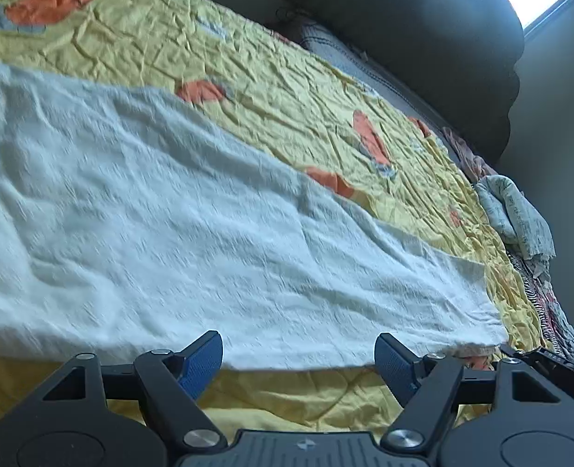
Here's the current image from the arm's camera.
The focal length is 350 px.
Query: For this image, determine the depth of the surface at (217, 205). Give it in inches.
Result: Judging by eye, the surface at (217, 205) is 11.1 inches from the camera.
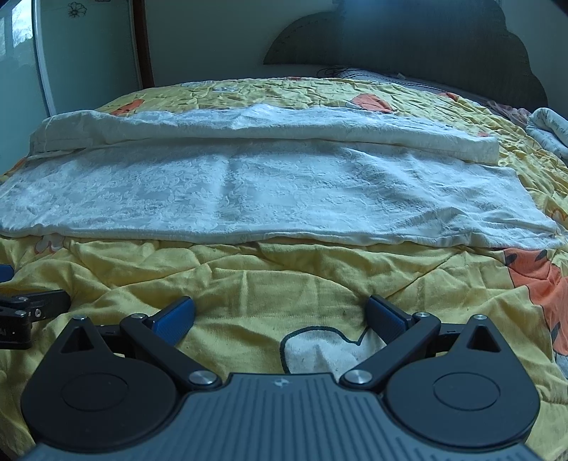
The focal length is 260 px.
Query: For this image, determine the depth of the surface at (464, 166). Give it in inches.
Result: Judging by eye, the surface at (464, 166) is 10.7 inches from the camera.
